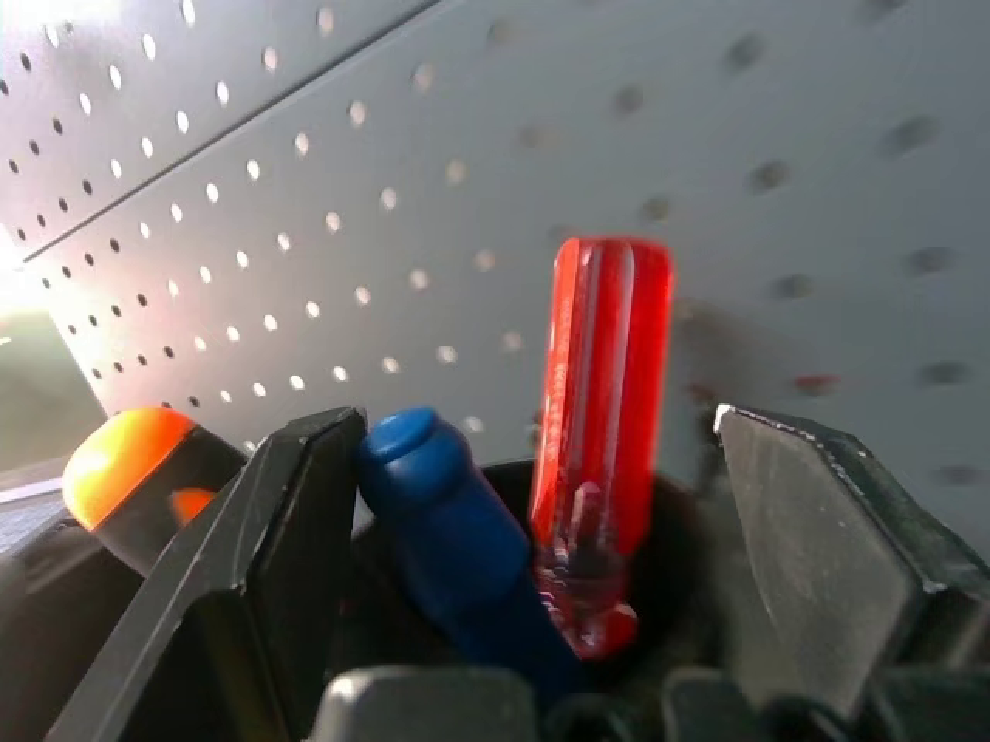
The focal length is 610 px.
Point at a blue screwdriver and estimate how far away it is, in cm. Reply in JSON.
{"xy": [447, 534], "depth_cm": 9.8}
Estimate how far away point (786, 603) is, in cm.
8.2
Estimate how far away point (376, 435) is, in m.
0.097
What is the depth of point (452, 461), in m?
0.097
